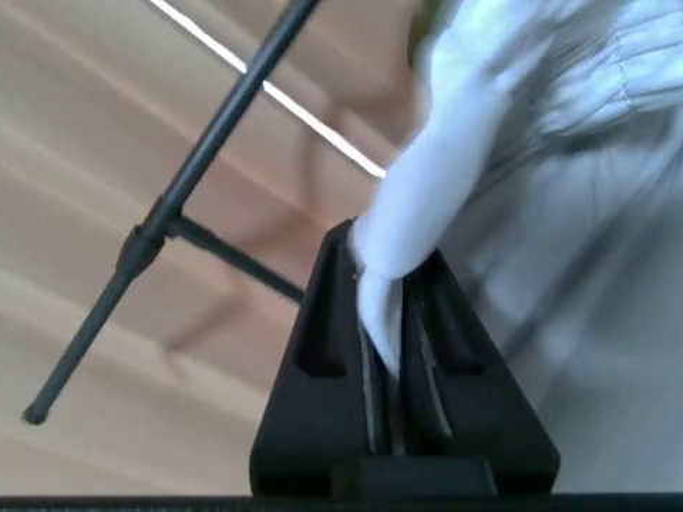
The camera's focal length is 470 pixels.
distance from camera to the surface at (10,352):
741 mm.
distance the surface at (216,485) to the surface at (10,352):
455 mm.
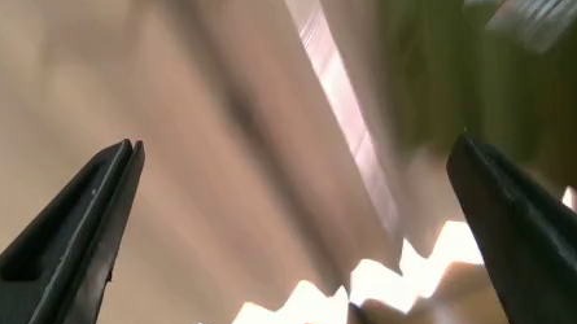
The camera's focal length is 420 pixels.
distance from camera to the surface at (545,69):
726 mm.
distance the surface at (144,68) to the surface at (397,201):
714 mm.
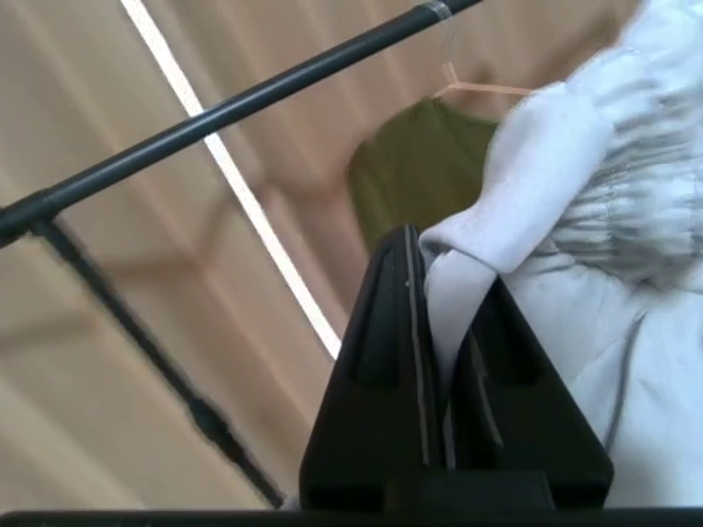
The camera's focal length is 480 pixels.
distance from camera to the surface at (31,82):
627 mm.
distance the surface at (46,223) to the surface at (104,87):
265 mm.
